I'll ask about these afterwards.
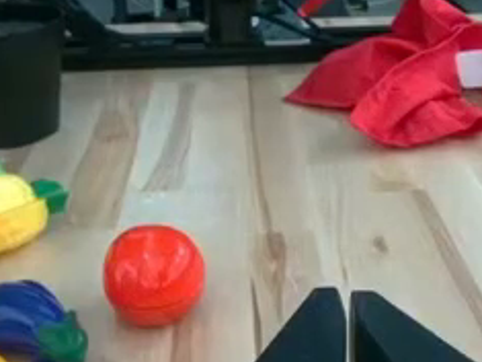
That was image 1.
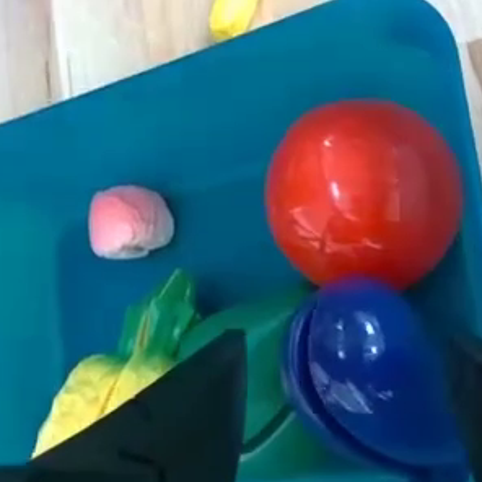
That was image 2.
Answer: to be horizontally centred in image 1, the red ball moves right.
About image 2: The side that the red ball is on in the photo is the right.
